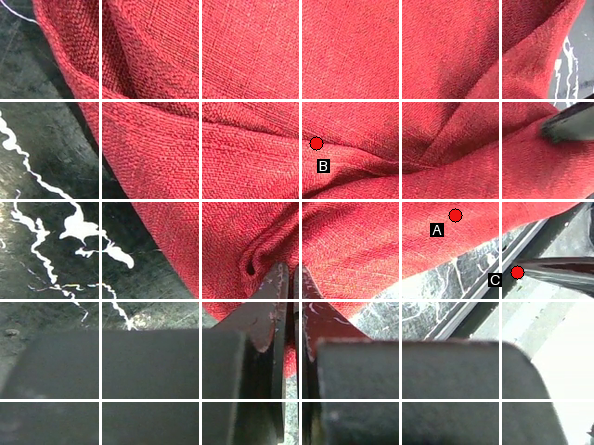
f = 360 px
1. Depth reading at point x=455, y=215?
approximately 6.5 in
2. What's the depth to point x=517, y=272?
approximately 6.9 in
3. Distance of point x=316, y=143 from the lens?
approximately 5.6 in
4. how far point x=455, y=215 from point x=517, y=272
approximately 1.8 in
